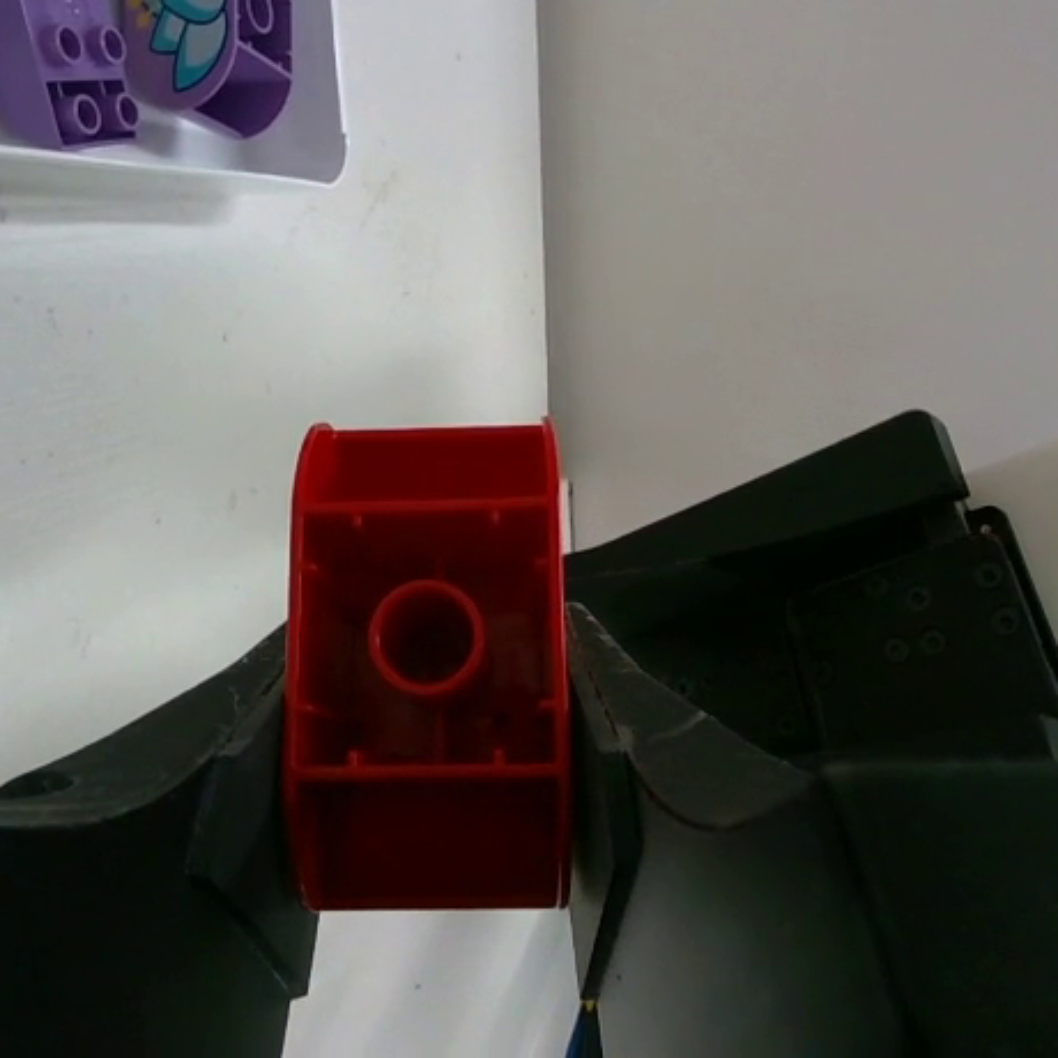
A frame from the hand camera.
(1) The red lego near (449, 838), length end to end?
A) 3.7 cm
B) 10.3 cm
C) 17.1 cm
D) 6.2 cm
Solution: D
